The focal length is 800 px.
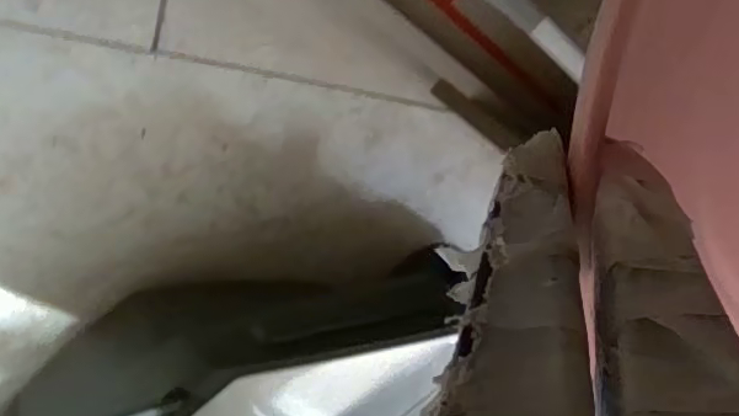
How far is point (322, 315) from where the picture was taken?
520mm

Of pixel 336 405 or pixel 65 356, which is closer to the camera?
pixel 336 405

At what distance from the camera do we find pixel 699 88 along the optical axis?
0.502 feet

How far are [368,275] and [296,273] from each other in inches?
2.64

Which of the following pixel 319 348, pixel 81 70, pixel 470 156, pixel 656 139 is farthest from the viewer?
pixel 470 156

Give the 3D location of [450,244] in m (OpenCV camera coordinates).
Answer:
(0.080, 0.036, 0.770)

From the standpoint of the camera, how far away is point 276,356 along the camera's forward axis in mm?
497

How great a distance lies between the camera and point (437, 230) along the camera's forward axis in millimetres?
761

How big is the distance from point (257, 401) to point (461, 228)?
1.080 ft

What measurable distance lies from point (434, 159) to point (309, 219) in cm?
12.4

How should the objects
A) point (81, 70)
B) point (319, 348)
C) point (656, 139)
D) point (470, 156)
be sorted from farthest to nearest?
point (470, 156)
point (81, 70)
point (319, 348)
point (656, 139)

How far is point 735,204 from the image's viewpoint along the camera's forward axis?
6.56 inches

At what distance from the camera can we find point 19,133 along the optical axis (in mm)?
616

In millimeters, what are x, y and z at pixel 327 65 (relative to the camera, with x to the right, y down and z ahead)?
(-31, -115, 664)

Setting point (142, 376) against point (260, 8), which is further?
point (260, 8)

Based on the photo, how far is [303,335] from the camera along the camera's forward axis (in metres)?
0.51

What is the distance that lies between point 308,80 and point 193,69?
0.289 ft

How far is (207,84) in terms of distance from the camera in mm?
642

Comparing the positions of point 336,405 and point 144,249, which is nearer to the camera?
point 336,405

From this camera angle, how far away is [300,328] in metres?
0.51

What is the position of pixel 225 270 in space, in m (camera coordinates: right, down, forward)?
(-0.119, 0.054, 0.710)

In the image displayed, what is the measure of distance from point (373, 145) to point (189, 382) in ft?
0.93

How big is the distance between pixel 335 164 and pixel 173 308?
0.614 ft
